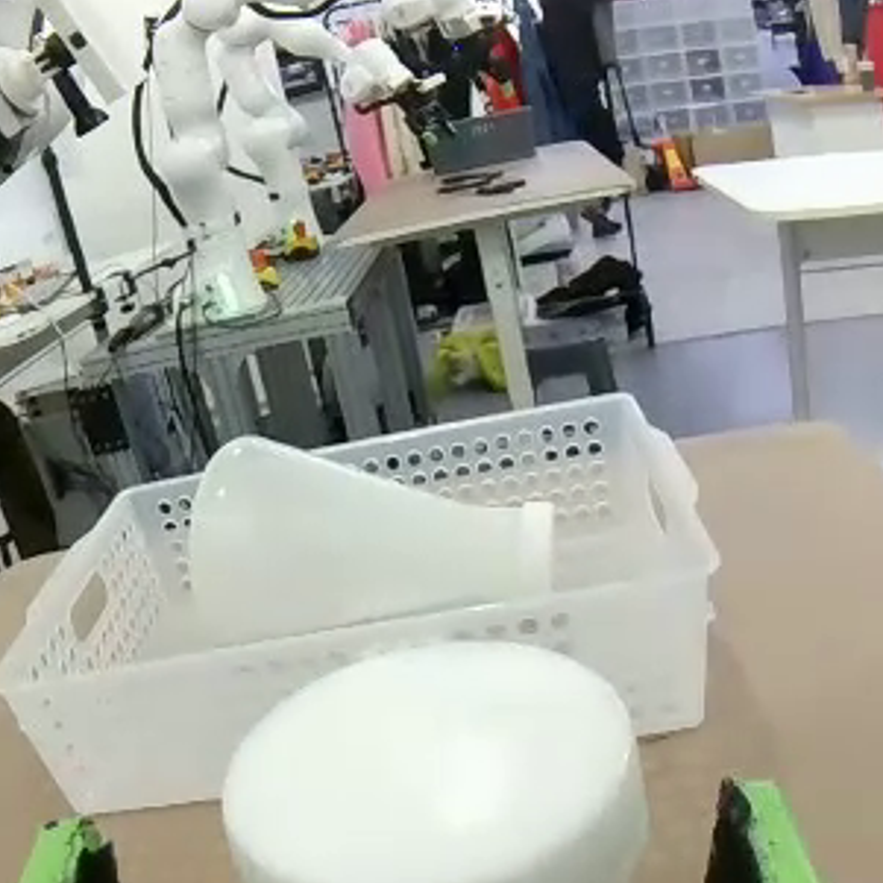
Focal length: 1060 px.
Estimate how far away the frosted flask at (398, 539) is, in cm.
49.2
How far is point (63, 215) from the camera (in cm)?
232.8
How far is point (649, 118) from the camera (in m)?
5.880
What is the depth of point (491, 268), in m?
2.057
